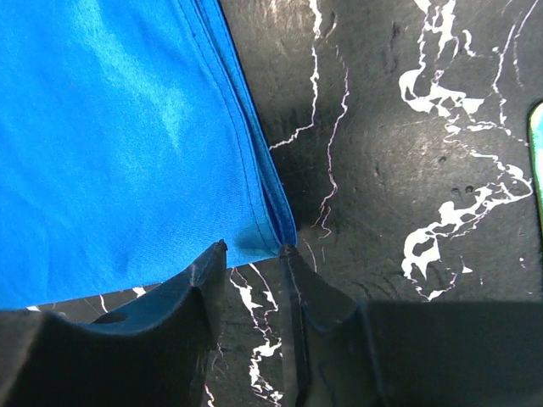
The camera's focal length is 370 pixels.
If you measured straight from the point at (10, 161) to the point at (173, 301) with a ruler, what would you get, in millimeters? Approximately 160 millimeters.
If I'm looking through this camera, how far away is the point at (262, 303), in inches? Approximately 7.8 inches.
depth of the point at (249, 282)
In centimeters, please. Approximately 19.5 centimeters.
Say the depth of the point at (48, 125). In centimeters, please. Approximately 17.5 centimeters.
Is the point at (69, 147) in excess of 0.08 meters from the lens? Yes.
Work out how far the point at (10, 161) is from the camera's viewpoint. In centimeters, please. Approximately 18.9 centimeters.
